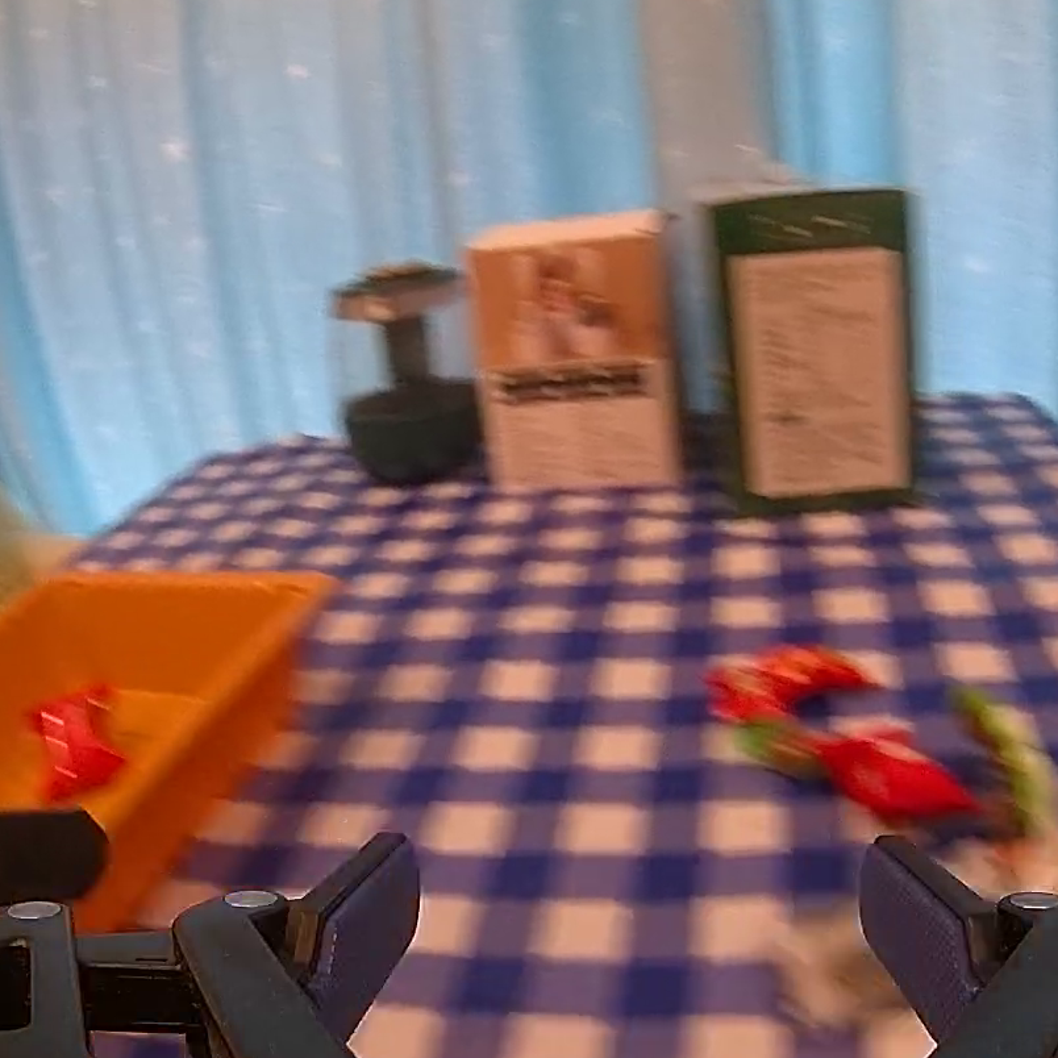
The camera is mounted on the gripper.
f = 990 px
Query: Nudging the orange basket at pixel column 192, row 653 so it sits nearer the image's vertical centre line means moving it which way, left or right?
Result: right
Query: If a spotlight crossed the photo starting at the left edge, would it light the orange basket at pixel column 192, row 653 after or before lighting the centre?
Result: before
